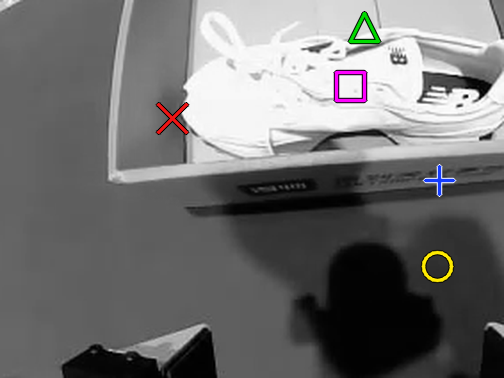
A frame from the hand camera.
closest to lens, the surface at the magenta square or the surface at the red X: The surface at the magenta square.
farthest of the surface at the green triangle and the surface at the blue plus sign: The surface at the green triangle.
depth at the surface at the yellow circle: 31.8 centimeters.
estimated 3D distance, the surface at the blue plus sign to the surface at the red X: 24.9 centimeters.
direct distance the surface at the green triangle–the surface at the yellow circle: 25.7 centimeters.
